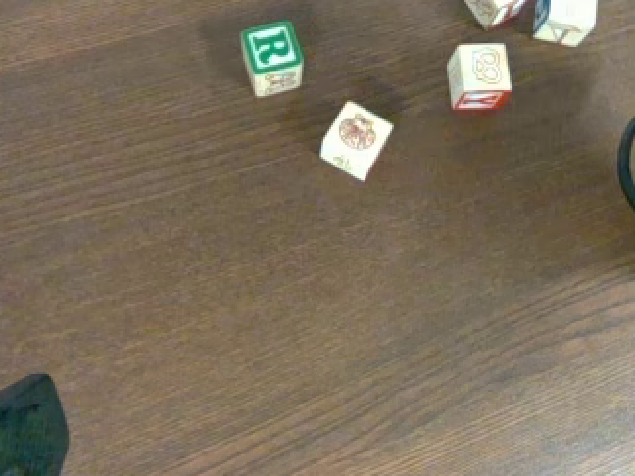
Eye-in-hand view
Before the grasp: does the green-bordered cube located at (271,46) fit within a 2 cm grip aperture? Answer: no
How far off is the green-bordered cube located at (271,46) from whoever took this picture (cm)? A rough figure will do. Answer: 37 cm
